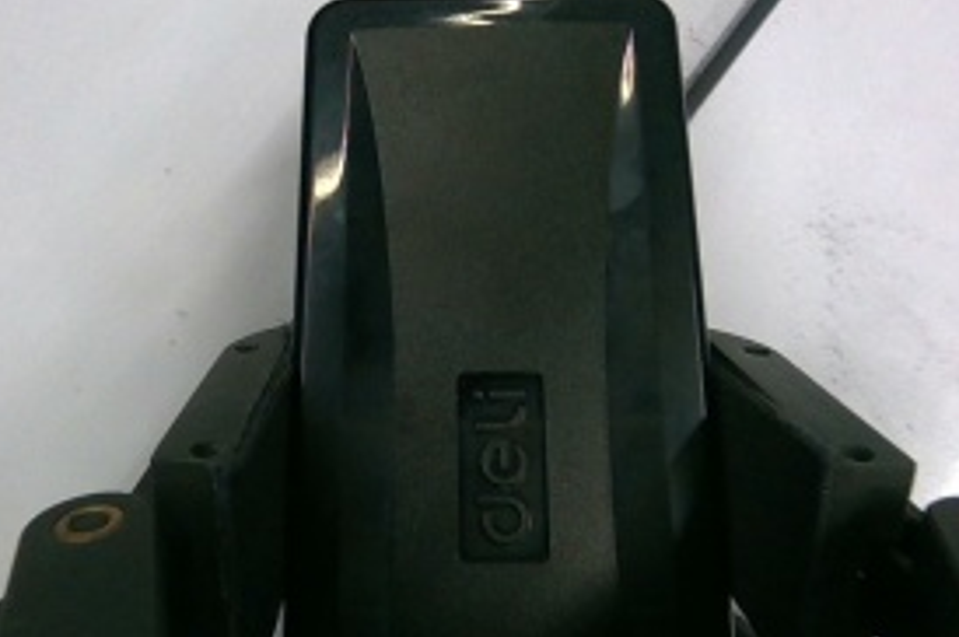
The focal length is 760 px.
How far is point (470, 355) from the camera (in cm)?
7.9
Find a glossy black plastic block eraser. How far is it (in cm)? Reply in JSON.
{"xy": [512, 614], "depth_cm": 7.2}
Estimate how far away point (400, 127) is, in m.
0.087
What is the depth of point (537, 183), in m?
0.085
